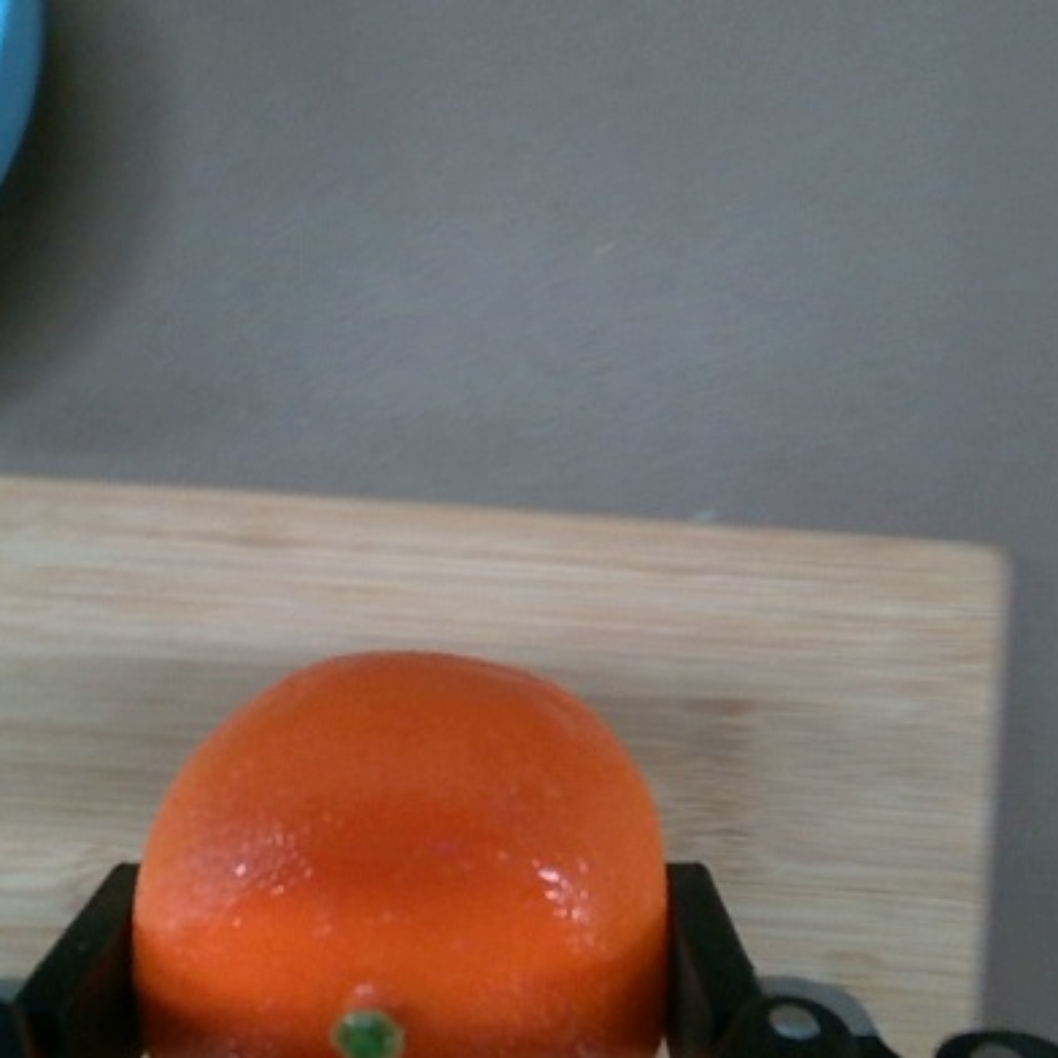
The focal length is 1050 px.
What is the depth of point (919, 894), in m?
0.21
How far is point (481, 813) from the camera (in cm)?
12.5
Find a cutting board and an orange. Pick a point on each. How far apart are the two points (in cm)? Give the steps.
Cutting board: pixel (800, 684), depth ≈ 21.2 cm
Orange: pixel (398, 921), depth ≈ 11.9 cm
Gap across the image ≈ 7.6 cm
Depth gap = 21.2 - 11.9 = 9.3 cm
Distance = sqrt(gap across the image^2 + depth gap^2) = sqrt(7.6^2 + 9.3^2) = 12.0 cm
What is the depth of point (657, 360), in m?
0.23
